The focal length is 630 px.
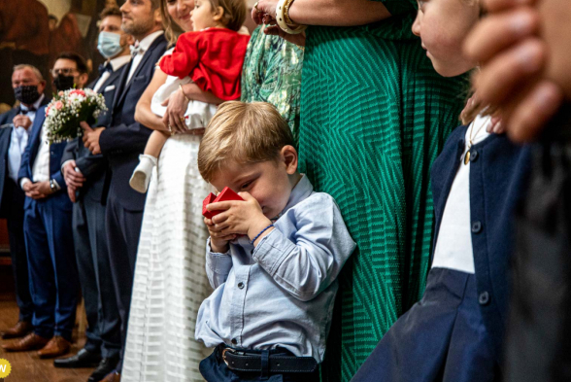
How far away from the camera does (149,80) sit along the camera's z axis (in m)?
3.63

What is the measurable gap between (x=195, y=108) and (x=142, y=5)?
6.37 ft

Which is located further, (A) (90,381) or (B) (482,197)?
(A) (90,381)

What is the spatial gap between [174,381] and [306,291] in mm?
980

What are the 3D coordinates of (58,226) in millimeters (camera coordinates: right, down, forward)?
(-1811, 287, 5006)

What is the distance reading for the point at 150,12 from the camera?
416 cm

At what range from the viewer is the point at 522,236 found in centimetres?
47

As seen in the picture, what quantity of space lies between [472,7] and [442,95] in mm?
533

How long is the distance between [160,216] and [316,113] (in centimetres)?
106

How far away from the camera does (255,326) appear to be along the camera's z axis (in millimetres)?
1667

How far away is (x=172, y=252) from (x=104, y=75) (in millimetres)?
2691

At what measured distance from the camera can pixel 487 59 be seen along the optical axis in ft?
1.59

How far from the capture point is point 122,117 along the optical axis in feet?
12.2

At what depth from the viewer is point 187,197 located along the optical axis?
8.10ft

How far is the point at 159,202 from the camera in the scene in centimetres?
259

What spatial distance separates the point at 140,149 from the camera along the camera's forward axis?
343 centimetres

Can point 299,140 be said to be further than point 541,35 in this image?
Yes

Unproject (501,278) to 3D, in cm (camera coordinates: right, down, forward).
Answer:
(32, 13, 93)

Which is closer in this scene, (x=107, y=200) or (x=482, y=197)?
(x=482, y=197)

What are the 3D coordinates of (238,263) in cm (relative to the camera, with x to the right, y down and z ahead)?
(-13, 20, 177)

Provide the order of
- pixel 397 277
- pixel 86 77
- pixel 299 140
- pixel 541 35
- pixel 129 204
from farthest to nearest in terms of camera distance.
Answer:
1. pixel 86 77
2. pixel 129 204
3. pixel 299 140
4. pixel 397 277
5. pixel 541 35

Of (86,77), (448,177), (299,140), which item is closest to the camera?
(448,177)

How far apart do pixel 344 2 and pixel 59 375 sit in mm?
3412
